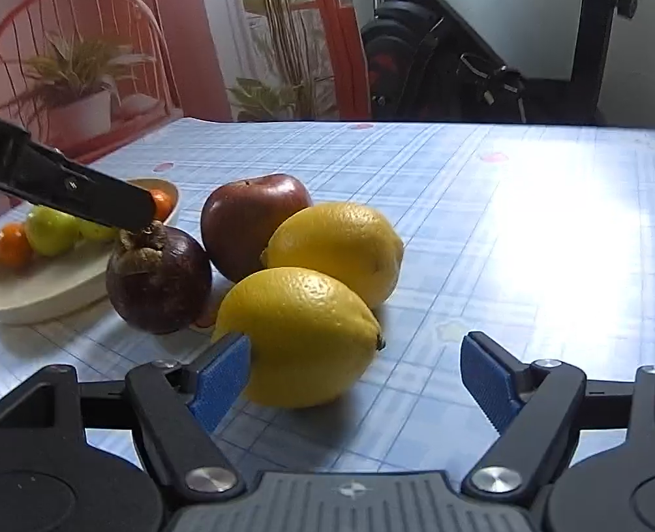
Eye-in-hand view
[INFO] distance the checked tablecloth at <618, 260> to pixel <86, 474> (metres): 0.251
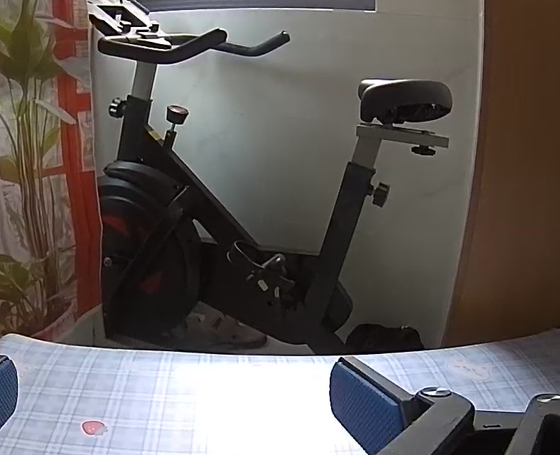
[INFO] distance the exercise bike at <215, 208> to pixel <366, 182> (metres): 0.363
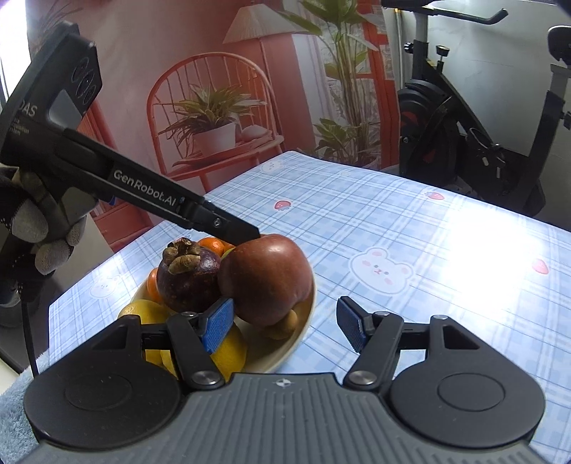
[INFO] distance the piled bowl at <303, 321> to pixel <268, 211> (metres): 0.221
